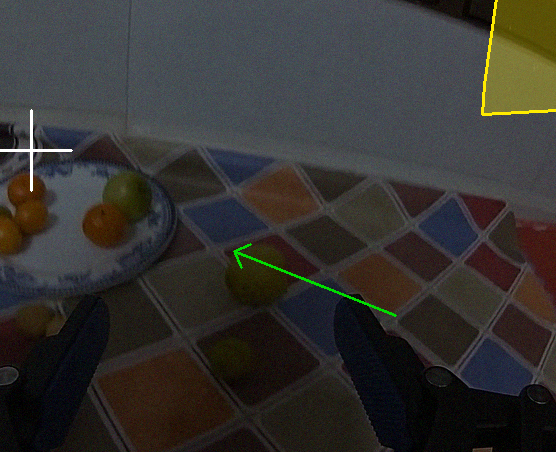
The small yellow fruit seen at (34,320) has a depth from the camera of 218mm.
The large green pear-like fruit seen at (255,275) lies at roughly 284mm from the camera.
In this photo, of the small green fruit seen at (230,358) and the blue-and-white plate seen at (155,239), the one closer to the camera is the small green fruit.
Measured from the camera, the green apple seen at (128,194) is 334mm away.
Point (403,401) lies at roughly 72mm from the camera.
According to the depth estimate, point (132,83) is 406mm from the camera.
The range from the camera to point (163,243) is 326mm.
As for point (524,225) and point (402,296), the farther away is point (524,225).
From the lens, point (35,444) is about 53mm away.
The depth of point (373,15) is 365mm.
